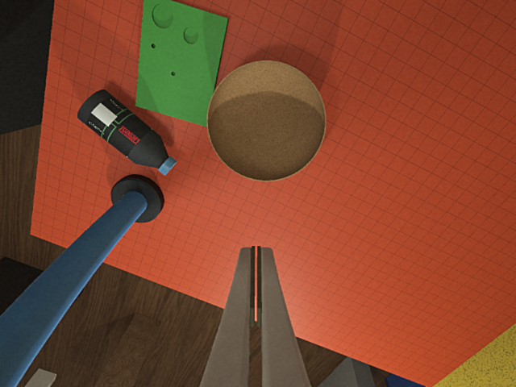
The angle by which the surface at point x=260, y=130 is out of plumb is 90°.
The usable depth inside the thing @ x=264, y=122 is 53 mm.
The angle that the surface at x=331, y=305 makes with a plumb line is 90°.
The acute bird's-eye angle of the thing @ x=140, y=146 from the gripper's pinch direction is 42°.
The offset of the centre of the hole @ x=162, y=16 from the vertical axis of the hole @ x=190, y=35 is 43 mm.
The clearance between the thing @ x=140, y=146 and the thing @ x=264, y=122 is 78 mm.
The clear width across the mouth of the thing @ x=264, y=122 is 160 mm.
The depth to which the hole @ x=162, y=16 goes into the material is 4 mm.
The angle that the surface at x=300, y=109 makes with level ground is 30°.
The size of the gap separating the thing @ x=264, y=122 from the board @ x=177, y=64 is 23 mm.
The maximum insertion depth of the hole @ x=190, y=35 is 4 mm.
